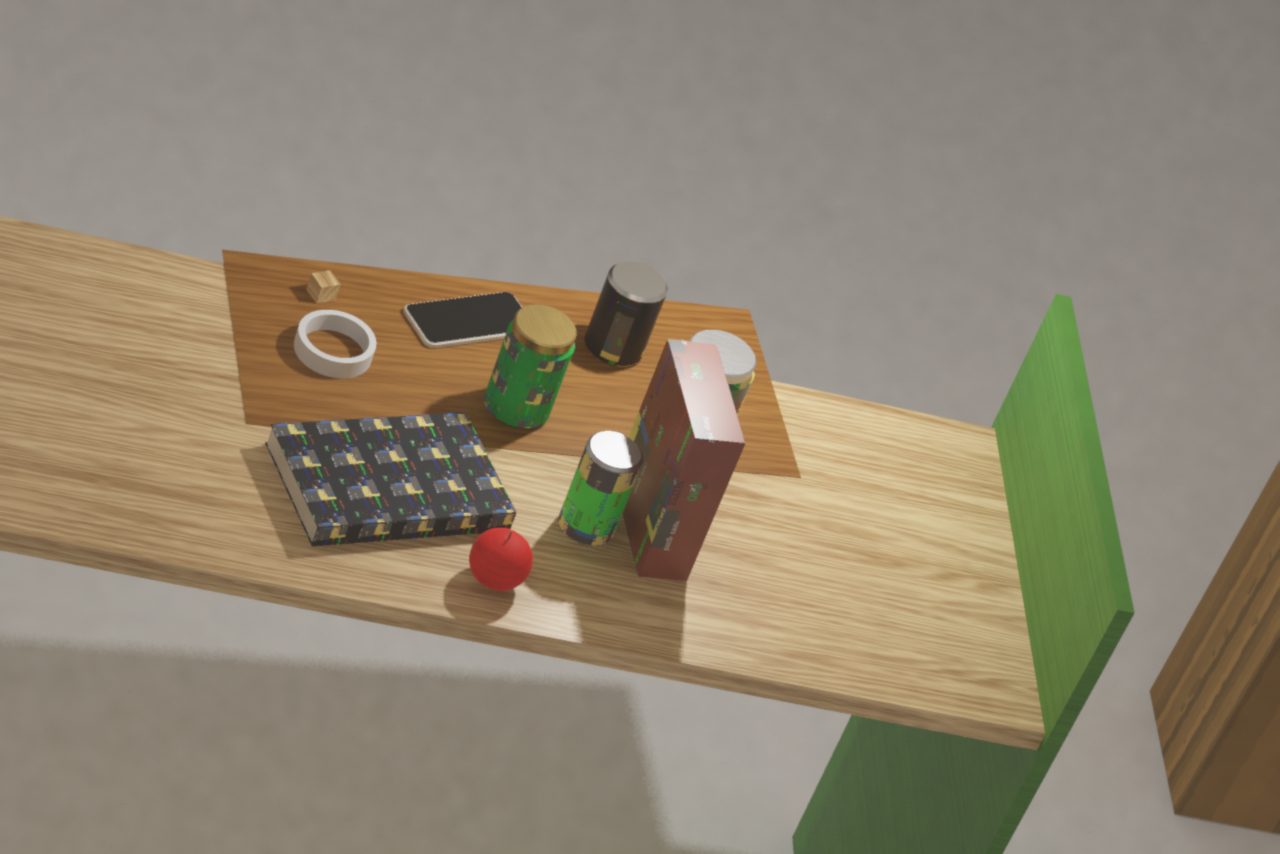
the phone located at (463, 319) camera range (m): 3.99
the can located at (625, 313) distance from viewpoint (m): 3.97
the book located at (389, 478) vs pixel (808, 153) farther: pixel (808, 153)
